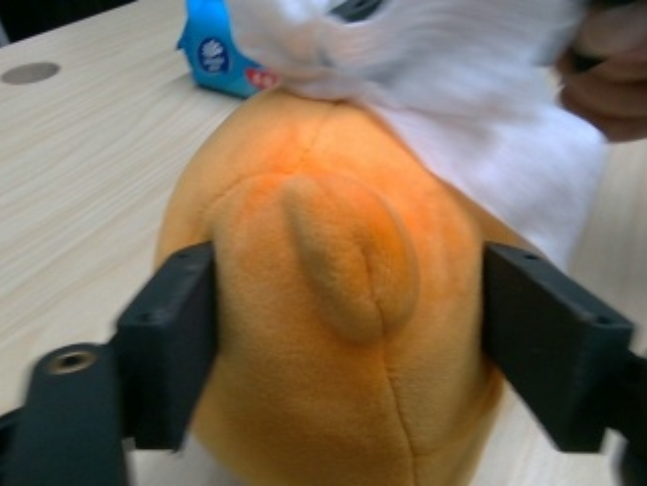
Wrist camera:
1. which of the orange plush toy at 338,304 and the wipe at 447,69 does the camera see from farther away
the wipe
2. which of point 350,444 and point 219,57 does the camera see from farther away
point 219,57
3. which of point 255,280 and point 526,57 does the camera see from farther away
point 526,57
